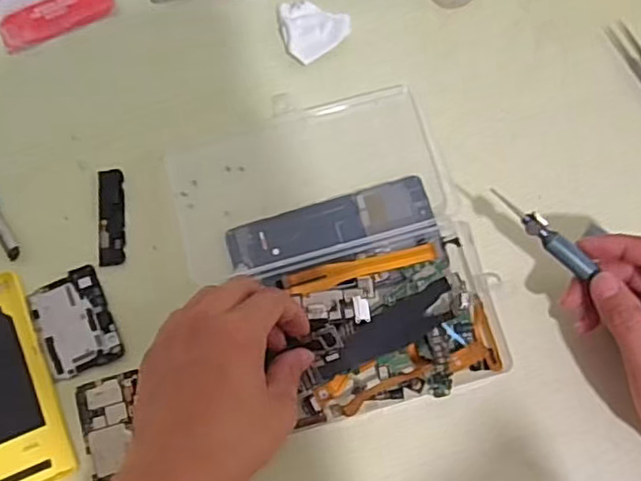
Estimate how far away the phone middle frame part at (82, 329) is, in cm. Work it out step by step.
Endpoints: (67, 272), (104, 365)
Real span: about 6.5 cm
Span in the image = sqrt((104 - 67)^2 + (365 - 272)^2) = 100 px
Focal length: about 630 px
Depth = focal length * real span / span in the image = 630 * 6.5 / 100 = 41.0 cm
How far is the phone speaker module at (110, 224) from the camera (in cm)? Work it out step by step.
Endpoints: (110, 169), (113, 267)
Real span: about 6.5 cm
Span in the image = sqrt((113 - 110)^2 + (267 - 169)^2) = 98 px
Depth = focal length * real span / span in the image = 630 * 6.5 / 98 = 41.8 cm
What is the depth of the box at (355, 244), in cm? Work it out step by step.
Endpoints: (278, 114), (390, 406)
Real span: about 20.0 cm
Span in the image = sqrt((390 - 278)^2 + (406 - 114)^2) = 313 px
Depth = focal length * real span / span in the image = 630 * 20.0 / 313 = 40.3 cm
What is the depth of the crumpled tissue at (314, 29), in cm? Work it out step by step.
Endpoints: (279, 30), (351, 30)
Real span: about 5.1 cm
Span in the image = 351 - 279 = 72 px
Depth = focal length * real span / span in the image = 630 * 5.1 / 72 = 44.6 cm
